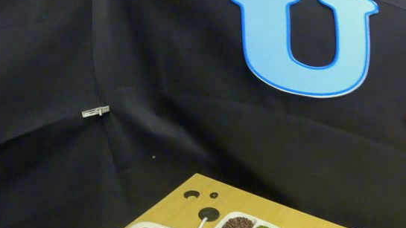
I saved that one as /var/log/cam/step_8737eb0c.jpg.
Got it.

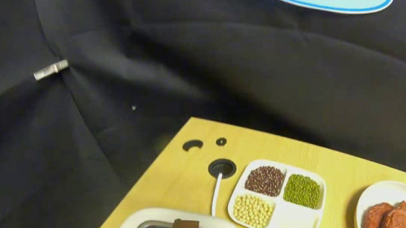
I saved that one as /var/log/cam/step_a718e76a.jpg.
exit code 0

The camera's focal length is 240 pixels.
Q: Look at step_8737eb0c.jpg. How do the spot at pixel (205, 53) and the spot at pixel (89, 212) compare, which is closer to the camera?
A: spot at pixel (205, 53)
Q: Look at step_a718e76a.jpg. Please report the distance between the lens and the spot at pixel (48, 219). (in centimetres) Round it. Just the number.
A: 55
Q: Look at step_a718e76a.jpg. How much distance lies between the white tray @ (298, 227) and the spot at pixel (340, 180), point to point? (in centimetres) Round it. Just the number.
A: 15
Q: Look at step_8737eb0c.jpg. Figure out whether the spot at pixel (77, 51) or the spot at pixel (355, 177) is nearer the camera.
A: spot at pixel (355, 177)
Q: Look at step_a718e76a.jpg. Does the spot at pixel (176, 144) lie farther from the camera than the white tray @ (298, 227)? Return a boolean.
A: True
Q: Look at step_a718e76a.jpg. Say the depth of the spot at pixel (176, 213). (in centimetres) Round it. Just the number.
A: 20
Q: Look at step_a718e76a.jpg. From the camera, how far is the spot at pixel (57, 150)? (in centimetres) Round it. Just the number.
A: 60
